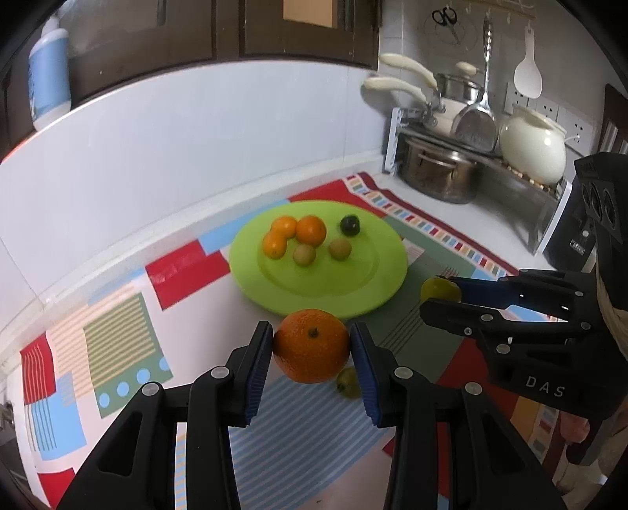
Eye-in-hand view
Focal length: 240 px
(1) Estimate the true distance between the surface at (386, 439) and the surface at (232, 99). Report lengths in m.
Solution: approximately 0.402 metres
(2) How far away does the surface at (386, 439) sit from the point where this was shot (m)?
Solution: approximately 0.151 metres
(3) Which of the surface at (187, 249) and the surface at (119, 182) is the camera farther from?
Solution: the surface at (187, 249)
